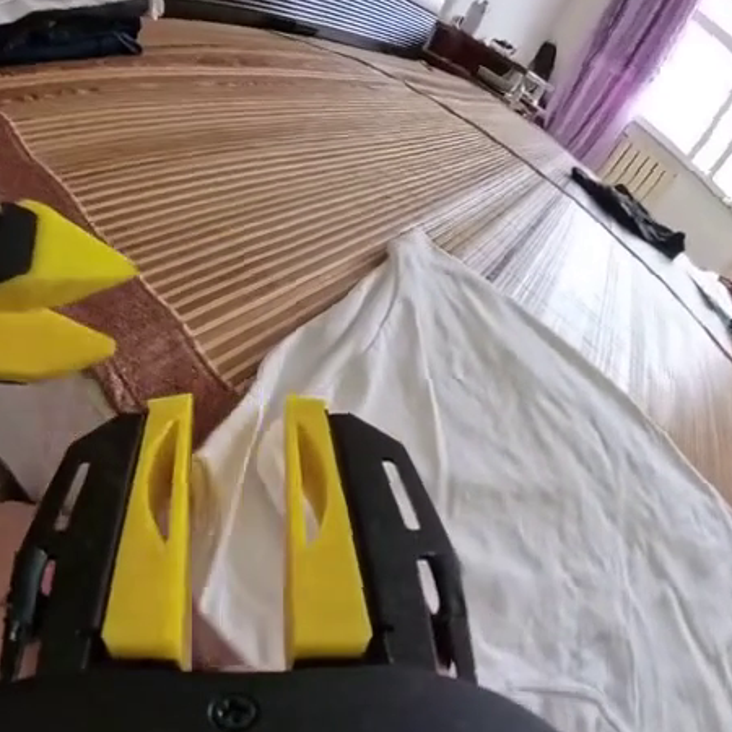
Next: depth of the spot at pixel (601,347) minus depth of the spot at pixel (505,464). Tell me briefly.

The spot at pixel (601,347) is 0.284 meters farther back.

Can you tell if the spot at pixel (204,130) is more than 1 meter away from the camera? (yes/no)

No.

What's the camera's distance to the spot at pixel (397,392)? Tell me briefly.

About 0.362 meters.

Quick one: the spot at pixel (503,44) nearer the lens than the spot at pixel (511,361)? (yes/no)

No.

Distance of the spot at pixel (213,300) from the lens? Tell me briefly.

The camera is 0.331 meters from the spot at pixel (213,300).

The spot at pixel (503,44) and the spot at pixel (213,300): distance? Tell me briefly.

I get 3.478 meters.

